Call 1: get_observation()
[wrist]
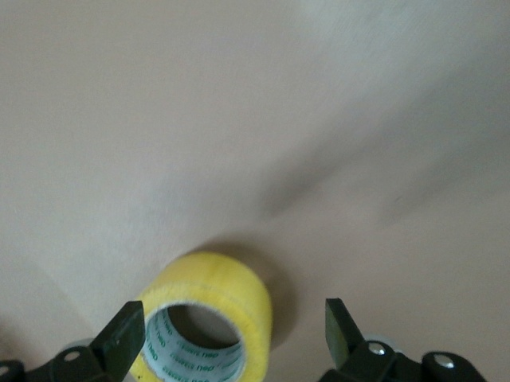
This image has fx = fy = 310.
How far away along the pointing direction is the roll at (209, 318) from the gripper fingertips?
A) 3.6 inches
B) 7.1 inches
A) 3.6 inches
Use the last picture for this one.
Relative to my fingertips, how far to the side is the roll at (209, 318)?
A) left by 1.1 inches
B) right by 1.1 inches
A) left by 1.1 inches
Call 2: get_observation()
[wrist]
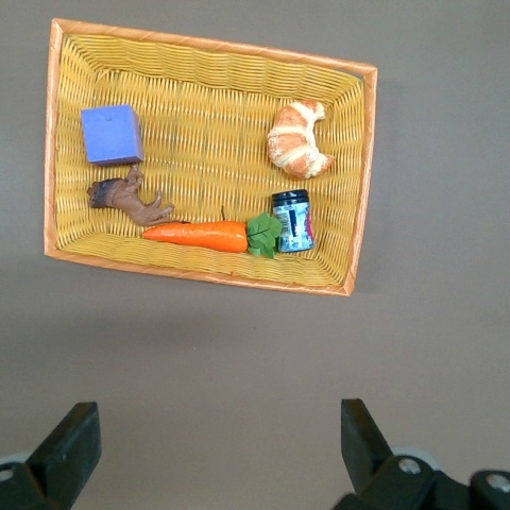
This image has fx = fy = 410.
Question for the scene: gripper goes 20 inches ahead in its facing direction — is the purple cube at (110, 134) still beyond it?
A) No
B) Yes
A) No
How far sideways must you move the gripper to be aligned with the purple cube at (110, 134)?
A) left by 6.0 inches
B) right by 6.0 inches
A) left by 6.0 inches
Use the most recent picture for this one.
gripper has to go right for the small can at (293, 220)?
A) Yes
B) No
A) Yes
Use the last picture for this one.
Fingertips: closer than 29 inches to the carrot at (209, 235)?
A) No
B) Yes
B) Yes
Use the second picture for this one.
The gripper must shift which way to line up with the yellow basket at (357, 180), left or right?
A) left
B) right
B) right
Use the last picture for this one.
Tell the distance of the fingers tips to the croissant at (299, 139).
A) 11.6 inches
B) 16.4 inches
B) 16.4 inches
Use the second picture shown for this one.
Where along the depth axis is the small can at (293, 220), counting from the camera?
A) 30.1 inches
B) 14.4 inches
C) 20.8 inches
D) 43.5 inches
C) 20.8 inches
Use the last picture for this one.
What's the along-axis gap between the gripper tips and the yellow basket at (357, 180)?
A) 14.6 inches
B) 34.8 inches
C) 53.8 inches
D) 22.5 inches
A) 14.6 inches
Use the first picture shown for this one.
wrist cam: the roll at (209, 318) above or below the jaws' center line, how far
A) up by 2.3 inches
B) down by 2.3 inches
B) down by 2.3 inches
